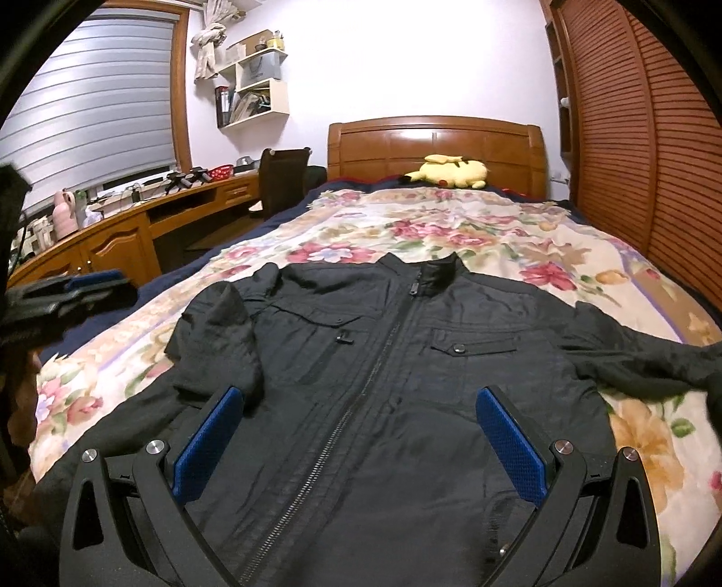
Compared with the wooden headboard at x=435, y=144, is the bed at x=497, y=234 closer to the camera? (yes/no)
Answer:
yes
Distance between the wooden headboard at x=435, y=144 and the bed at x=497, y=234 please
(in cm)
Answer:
roughly 102.0cm
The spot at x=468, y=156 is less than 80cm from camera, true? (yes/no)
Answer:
no
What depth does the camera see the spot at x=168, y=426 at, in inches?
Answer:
About 8.9in.
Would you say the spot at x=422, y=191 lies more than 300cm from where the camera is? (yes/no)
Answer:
no
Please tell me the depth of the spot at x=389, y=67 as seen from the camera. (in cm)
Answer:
I'd say 130.0cm.
